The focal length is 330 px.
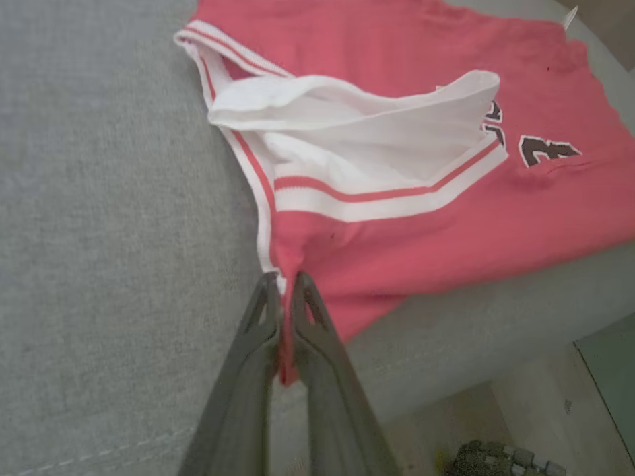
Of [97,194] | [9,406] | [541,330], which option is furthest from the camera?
[541,330]

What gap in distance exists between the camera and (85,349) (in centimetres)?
11.0

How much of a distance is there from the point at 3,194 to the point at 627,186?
0.392 metres

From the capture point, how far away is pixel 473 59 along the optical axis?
0.270 meters

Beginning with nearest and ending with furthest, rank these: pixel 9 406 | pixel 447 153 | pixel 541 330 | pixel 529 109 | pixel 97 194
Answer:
1. pixel 9 406
2. pixel 97 194
3. pixel 447 153
4. pixel 541 330
5. pixel 529 109

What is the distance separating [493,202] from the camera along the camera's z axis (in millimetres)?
198

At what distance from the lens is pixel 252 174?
13.9 centimetres

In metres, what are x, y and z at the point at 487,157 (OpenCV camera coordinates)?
(0.088, -0.042, 0.181)

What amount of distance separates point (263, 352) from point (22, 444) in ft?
0.333

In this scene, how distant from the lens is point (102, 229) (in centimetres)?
12.2

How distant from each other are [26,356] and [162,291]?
5.1 cm

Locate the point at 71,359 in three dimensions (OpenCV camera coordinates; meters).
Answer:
(-0.089, 0.044, 0.108)

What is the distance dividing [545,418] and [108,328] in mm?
816

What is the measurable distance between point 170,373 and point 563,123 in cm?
35.0

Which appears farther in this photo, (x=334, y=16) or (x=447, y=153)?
(x=334, y=16)

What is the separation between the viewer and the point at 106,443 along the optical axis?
0.357 ft

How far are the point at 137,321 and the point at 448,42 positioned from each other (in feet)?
0.947

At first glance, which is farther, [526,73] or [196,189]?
[526,73]

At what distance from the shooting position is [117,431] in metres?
0.111

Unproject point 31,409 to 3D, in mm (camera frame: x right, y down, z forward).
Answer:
(-99, 60, 99)

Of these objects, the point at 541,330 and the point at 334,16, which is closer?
the point at 334,16

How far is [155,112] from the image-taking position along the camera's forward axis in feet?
0.485

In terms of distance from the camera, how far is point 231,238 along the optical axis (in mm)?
145
